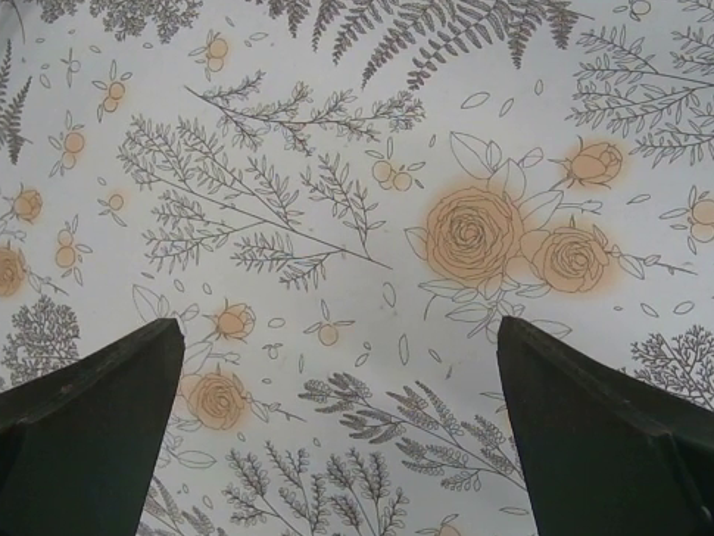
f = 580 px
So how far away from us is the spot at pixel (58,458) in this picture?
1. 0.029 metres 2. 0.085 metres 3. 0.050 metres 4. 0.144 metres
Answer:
2
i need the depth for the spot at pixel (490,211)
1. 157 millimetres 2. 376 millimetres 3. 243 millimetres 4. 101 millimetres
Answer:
3
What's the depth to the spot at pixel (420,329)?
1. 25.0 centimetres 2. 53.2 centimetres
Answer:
1
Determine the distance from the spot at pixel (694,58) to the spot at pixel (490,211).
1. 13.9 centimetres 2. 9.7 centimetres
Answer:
2
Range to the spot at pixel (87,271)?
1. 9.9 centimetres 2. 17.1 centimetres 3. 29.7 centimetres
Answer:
3
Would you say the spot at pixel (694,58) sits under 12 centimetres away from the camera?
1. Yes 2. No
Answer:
2
